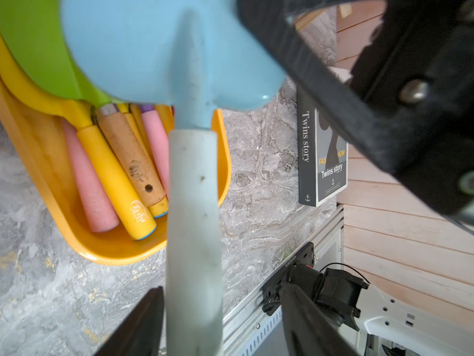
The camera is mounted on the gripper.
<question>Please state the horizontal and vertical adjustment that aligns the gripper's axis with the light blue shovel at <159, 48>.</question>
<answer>Shift 0.7 inches left and 3.7 inches up.</answer>
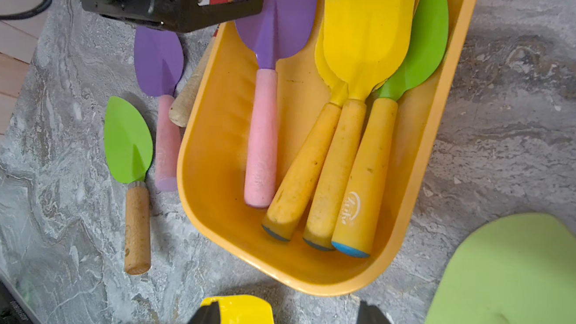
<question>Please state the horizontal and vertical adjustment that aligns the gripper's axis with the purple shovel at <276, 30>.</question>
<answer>Shift 0.5 inches left and 2.5 inches up.</answer>
